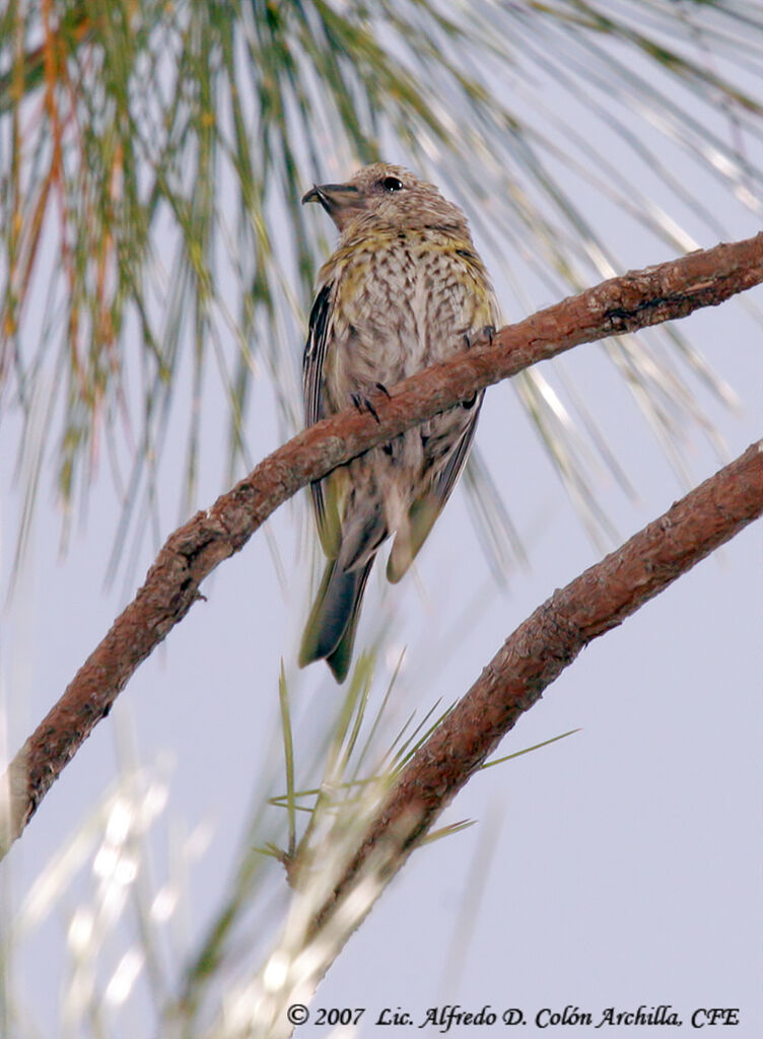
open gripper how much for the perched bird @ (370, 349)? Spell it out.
Five centimetres.
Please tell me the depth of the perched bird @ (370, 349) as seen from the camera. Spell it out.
Fifty-five centimetres.
